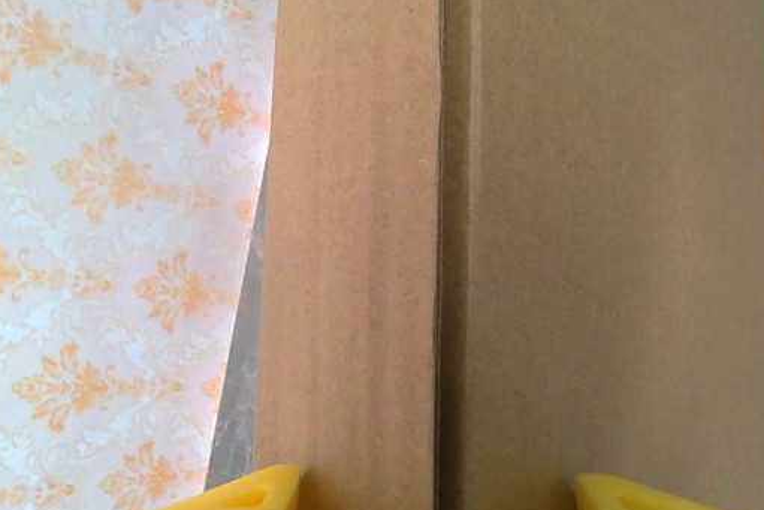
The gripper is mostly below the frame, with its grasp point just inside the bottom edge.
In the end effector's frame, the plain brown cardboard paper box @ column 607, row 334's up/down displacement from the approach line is 0.7 inches up.
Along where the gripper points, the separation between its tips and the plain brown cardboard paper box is 0.8 inches.
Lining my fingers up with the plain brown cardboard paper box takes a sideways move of 1.1 inches to the right.
